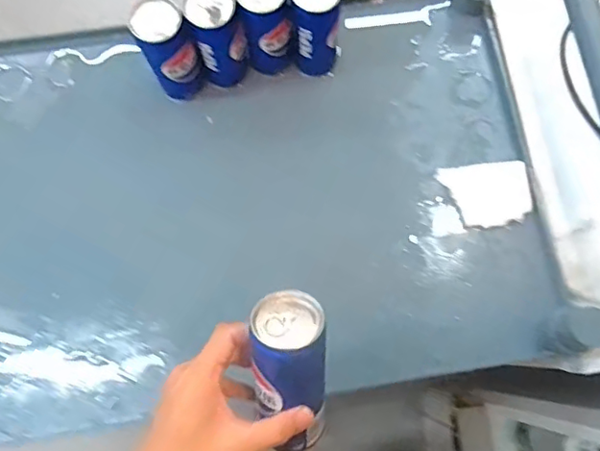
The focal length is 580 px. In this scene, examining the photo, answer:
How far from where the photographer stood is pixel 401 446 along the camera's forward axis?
1.410m

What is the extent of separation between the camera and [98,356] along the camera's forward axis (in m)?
0.680

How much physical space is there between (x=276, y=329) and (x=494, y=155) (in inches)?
15.98

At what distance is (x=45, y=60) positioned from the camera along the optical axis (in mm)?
755

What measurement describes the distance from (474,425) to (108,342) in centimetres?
73.7

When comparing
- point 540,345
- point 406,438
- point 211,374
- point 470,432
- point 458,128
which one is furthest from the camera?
point 406,438

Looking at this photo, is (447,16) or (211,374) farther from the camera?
(447,16)

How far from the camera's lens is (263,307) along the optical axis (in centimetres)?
43.9

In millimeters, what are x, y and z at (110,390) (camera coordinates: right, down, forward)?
(-211, 184, 670)

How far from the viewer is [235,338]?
0.464m

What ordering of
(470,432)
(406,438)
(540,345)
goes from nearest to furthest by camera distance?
1. (540,345)
2. (470,432)
3. (406,438)

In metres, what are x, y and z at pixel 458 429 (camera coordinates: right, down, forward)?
(0.307, 0.392, 1.120)

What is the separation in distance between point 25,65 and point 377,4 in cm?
46.4

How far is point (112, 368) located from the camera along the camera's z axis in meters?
0.676

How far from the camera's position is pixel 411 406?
56.05 inches

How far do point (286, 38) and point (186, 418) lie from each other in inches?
16.87

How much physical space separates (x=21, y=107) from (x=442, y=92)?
53.6cm

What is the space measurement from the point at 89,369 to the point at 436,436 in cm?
96.9

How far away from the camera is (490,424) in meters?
1.090

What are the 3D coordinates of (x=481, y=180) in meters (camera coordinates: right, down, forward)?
(0.218, -0.054, 0.679)

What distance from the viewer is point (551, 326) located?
0.601m

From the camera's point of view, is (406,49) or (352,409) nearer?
(406,49)

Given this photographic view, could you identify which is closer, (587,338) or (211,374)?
(211,374)
